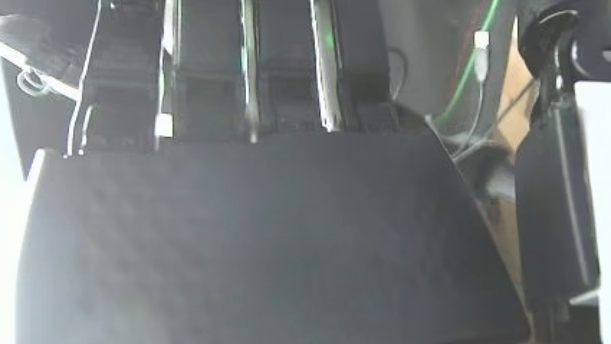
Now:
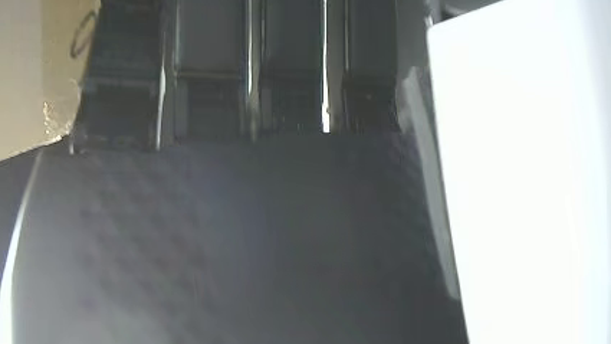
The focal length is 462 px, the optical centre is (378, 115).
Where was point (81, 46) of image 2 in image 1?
out of view
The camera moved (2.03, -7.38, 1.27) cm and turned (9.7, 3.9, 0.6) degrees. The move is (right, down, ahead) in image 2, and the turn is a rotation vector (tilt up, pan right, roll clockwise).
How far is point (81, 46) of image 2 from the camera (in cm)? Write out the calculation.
Match in image 1: out of view, so can't triangulate
Depth by eye ~ 23.2 cm
